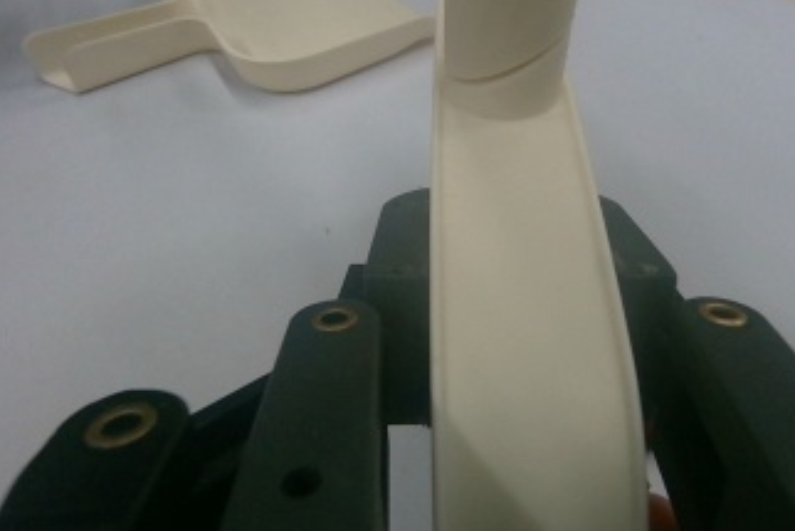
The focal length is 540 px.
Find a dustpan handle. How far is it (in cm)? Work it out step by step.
Position in the image: (87, 53)
Edge pixels: (37, 68), (204, 24)
Apparent size = sqrt((204 - 37)**2 + (68 - 24)**2) = 173 px
Physical size ~ 8.6 cm
Depth = focal length * physical size / apparent size = 540 * 8.6 / 173 = 26.8 cm
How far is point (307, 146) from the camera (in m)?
0.23
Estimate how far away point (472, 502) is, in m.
0.06
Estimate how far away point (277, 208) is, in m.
0.21
